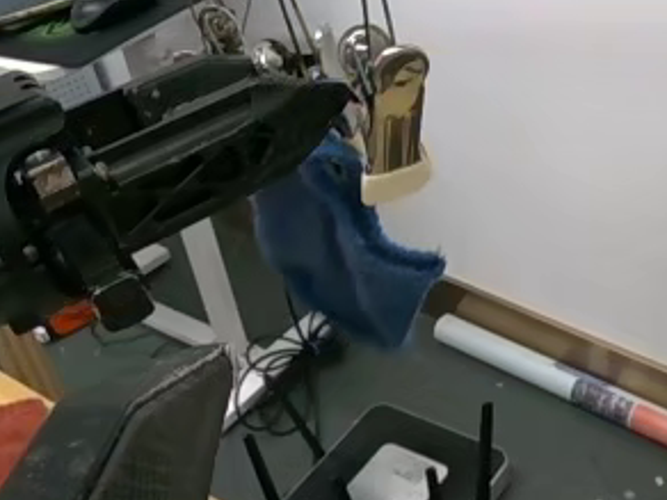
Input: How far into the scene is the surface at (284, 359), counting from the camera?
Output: I'd estimate 128.8cm.
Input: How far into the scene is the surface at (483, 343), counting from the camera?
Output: I'd estimate 128.7cm.
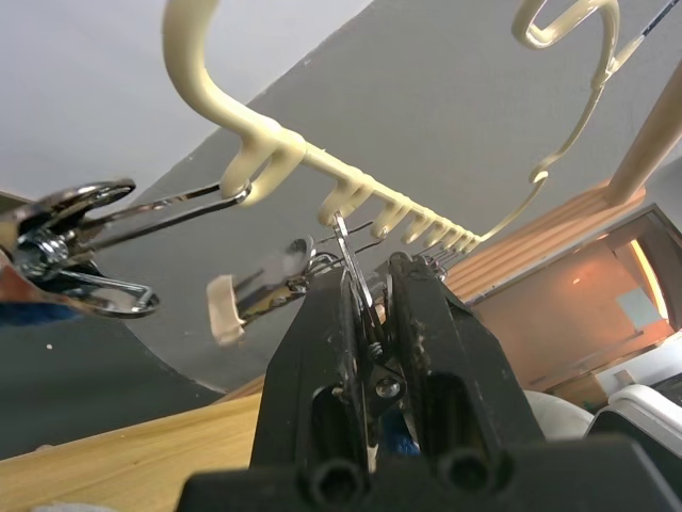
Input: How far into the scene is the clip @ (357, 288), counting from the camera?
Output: I'd estimate 9.9cm.
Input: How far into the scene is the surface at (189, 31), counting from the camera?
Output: I'd estimate 6.4cm.
